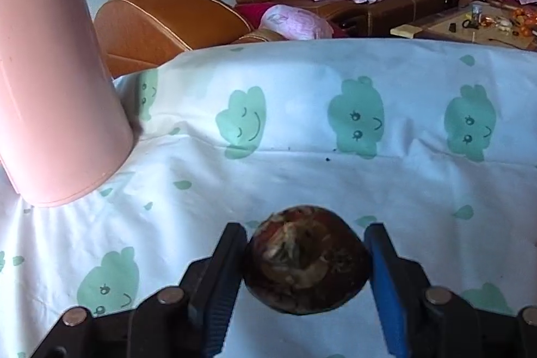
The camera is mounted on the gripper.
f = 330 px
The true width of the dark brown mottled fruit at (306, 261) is 37mm.
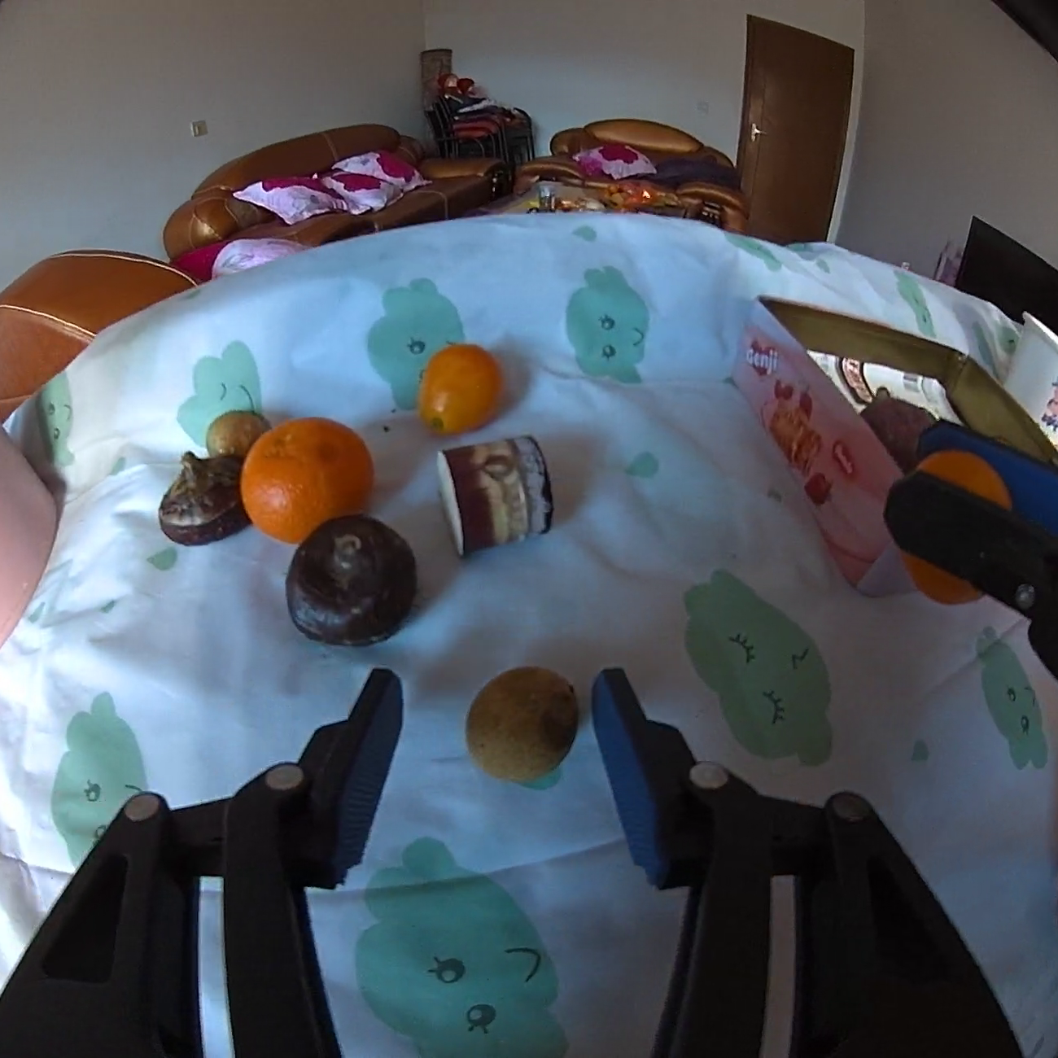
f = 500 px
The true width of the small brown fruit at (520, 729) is 26mm.
